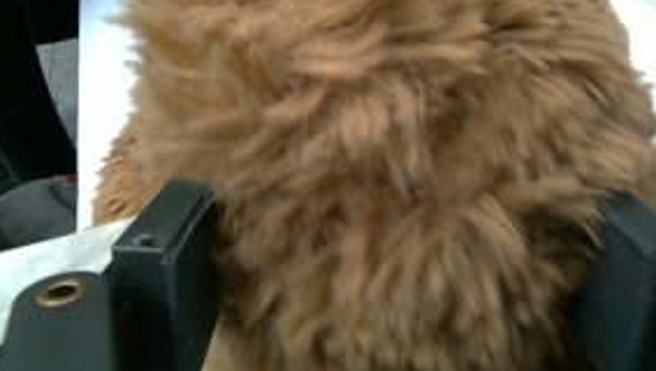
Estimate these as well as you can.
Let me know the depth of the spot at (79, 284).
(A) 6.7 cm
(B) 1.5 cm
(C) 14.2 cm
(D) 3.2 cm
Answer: A
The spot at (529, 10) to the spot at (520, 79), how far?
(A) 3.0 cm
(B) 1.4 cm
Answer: B
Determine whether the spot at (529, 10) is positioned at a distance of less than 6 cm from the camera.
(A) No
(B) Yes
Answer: A
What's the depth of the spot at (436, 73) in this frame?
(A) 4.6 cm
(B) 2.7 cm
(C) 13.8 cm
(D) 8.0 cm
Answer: D
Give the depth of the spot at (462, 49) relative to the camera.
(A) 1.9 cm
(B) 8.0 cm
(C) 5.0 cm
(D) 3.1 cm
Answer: B
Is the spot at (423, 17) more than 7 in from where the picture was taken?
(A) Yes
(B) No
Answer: B
